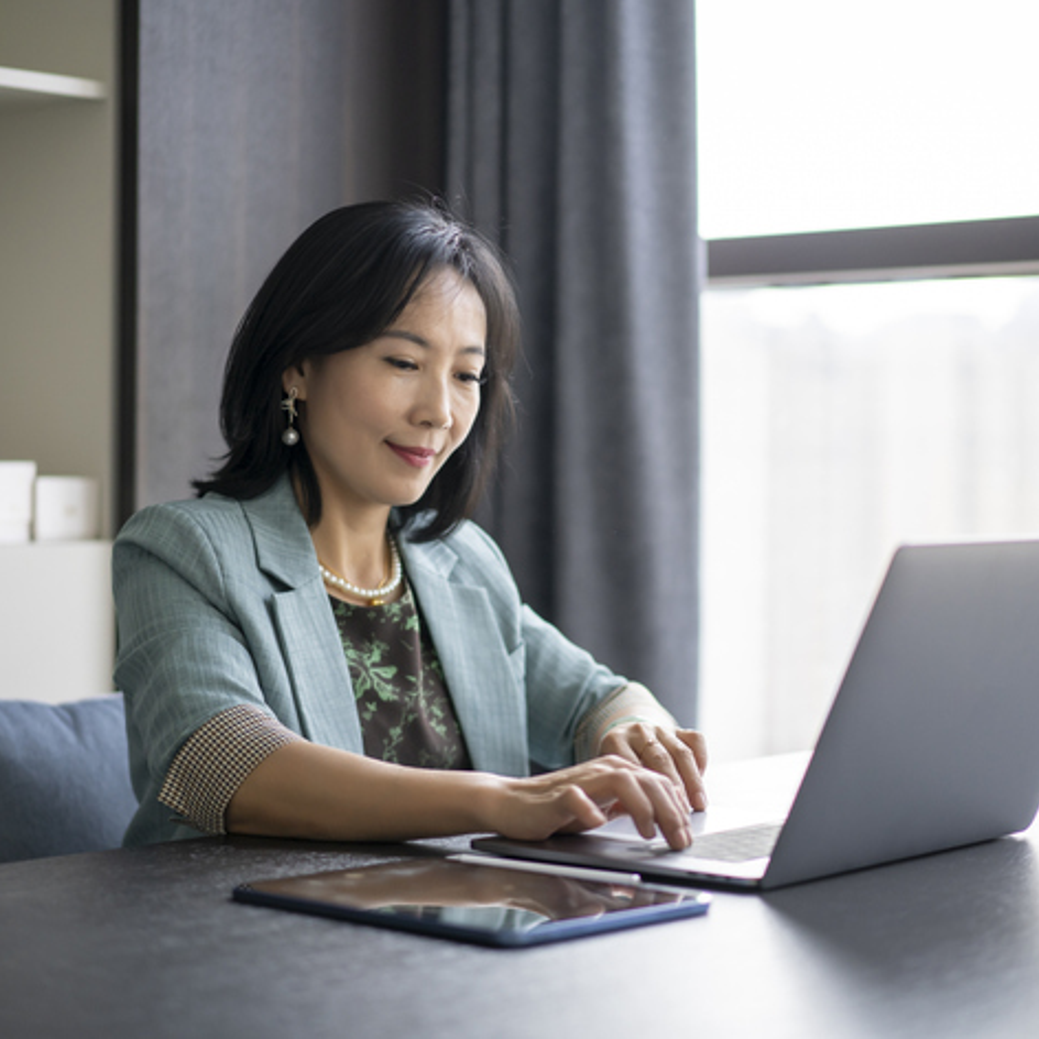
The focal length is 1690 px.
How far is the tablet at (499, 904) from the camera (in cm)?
97.9
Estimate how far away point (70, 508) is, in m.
2.410
